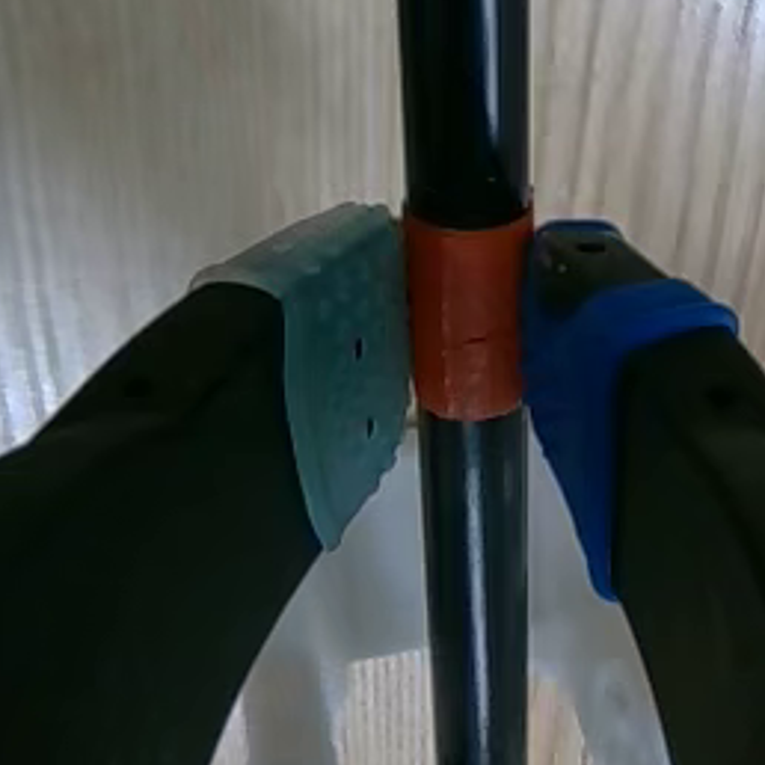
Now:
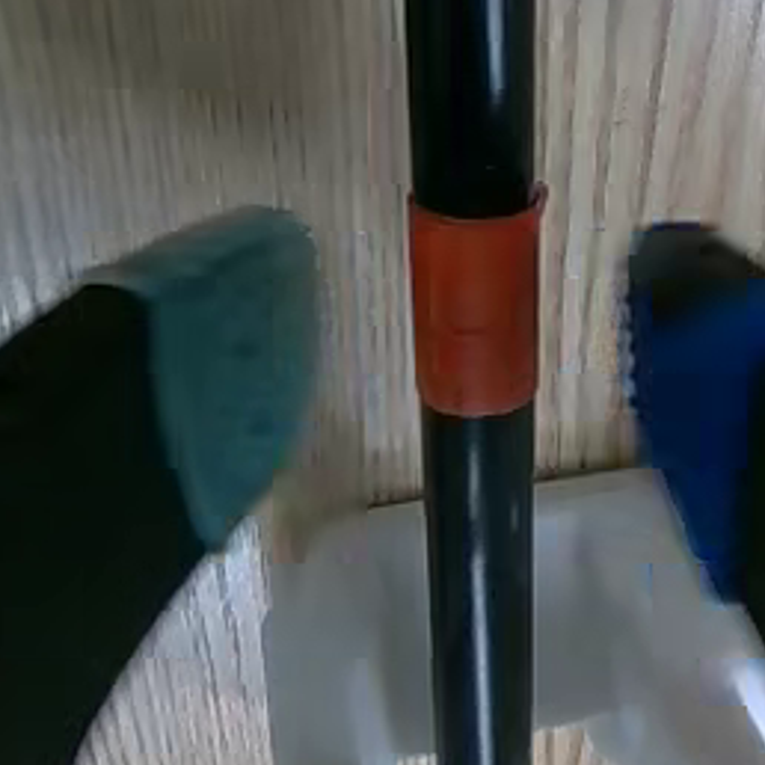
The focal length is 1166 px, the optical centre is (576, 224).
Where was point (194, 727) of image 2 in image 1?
hidden
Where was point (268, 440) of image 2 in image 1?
on the gripper
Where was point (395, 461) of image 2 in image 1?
hidden
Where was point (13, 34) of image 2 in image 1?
out of view
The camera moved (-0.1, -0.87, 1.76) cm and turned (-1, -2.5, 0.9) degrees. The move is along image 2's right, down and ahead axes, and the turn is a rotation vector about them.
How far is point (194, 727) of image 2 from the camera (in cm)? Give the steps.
Match in image 1: hidden, so can't triangulate
Estimated depth ≈ 16.9 cm
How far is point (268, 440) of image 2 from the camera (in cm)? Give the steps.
Match in image 1: it moves with the camera, so can't triangulate
Estimated depth ≈ 10.0 cm
